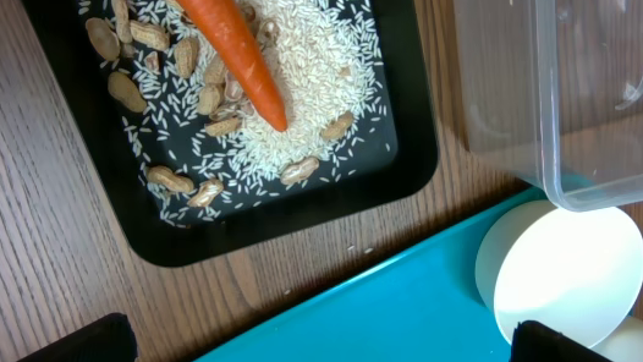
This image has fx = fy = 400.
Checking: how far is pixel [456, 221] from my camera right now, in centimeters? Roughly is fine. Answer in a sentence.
In camera coordinates, pixel [456, 221] has a depth of 30 centimeters.
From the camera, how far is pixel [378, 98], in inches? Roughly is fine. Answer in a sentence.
From the lens, pixel [378, 98] is about 10 inches away.
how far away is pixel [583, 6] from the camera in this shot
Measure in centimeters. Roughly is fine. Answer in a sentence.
The distance between the lens and pixel [583, 6] is 28 centimeters.
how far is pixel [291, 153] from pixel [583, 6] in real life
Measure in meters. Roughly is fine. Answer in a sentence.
In the real scene, pixel [583, 6] and pixel [291, 153] are separated by 0.23 meters, point to point.
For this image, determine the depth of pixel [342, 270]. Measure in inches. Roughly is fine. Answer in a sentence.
The camera sees pixel [342, 270] at a depth of 11 inches.
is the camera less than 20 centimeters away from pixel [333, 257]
No
